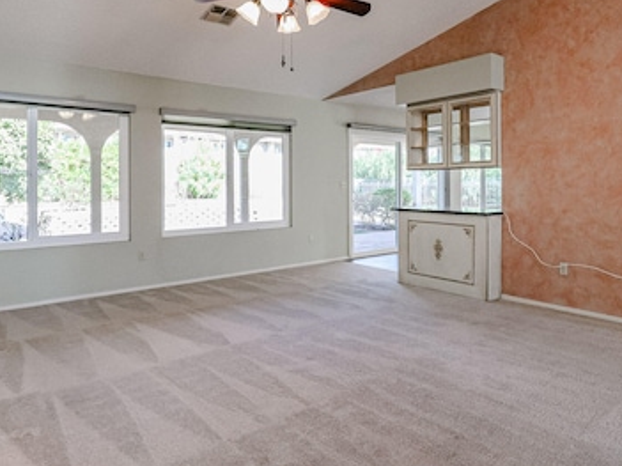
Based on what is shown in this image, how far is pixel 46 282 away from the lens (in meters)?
5.26

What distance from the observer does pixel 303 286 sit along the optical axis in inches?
224

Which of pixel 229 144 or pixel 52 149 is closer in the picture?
pixel 52 149

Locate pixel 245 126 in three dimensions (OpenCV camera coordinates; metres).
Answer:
(-0.82, -1.41, 6.31)

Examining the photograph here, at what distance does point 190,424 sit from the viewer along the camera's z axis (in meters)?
2.62

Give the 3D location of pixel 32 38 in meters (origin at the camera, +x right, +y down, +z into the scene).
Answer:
(-2.53, -1.82, 4.60)

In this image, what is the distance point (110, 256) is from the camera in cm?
558

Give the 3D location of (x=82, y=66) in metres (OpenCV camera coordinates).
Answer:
(-2.36, -1.77, 5.21)

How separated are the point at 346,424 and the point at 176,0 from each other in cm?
372

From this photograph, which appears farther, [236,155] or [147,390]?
[236,155]

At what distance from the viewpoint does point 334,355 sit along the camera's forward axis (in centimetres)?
348

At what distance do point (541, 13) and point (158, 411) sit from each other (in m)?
4.53

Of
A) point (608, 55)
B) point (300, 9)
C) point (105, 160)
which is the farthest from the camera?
point (105, 160)

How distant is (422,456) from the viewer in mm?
2208

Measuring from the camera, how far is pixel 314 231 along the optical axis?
23.3 ft

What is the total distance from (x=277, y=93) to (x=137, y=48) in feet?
6.57

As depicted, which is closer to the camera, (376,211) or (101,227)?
(101,227)

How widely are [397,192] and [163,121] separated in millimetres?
3892

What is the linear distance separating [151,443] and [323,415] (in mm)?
817

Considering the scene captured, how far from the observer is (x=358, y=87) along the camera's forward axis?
6.38 m

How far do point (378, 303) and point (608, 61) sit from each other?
3.05 metres

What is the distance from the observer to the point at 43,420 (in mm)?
2752

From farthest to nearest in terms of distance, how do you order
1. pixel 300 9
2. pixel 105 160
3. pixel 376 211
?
pixel 376 211 → pixel 105 160 → pixel 300 9
